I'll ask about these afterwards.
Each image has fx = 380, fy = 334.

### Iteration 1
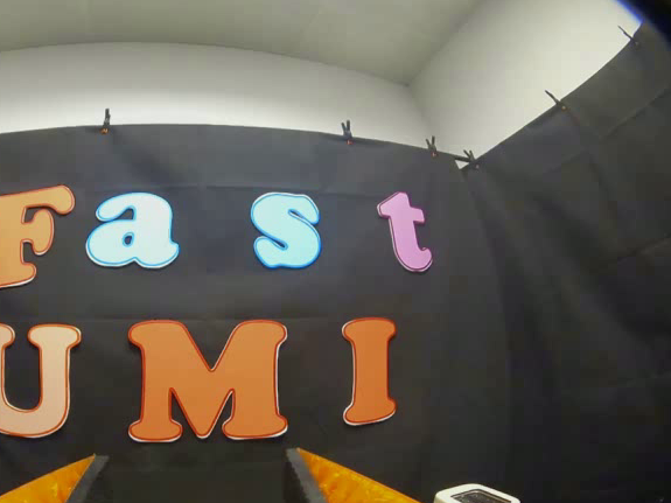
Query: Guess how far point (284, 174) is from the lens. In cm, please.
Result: 104.0 centimetres

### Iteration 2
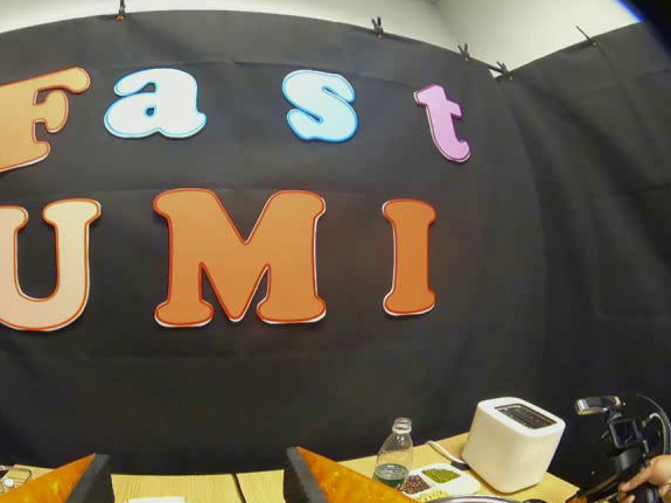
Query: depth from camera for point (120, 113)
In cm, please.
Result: 65.2 centimetres
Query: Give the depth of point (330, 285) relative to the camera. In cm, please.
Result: 77.7 centimetres
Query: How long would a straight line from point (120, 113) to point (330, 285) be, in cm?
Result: 61.0 centimetres

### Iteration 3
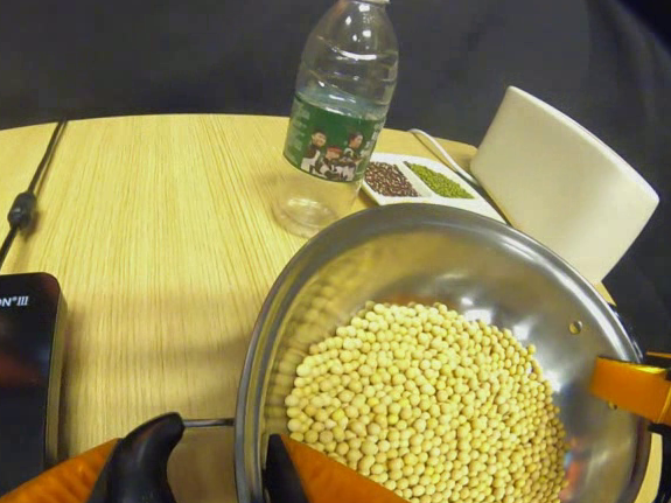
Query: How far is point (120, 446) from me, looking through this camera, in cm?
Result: 9.6 centimetres

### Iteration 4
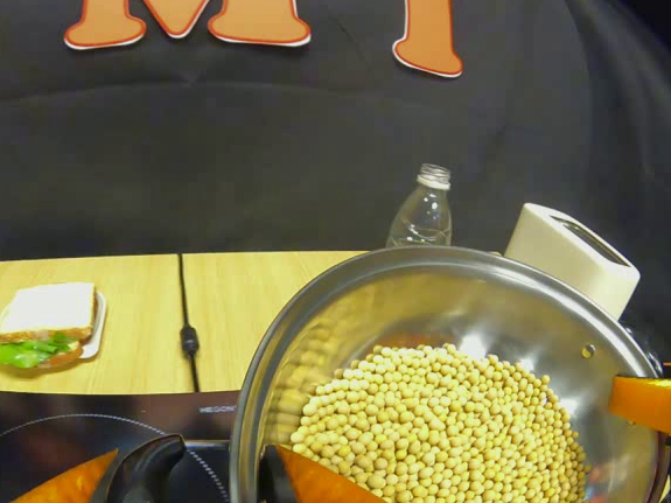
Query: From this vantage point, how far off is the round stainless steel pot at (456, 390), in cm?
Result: 21.2 centimetres
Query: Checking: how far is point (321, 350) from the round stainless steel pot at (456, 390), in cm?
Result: 9.7 centimetres
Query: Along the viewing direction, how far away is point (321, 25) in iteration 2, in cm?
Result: 90.4 centimetres
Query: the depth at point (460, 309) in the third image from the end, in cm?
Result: 92.4 centimetres
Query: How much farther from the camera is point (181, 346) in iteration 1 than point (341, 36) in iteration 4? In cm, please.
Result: 21.1 centimetres
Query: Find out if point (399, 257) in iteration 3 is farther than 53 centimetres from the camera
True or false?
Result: false
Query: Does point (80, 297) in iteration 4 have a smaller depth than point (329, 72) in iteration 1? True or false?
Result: true
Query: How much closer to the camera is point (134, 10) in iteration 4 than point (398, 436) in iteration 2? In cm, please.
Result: 17.5 centimetres
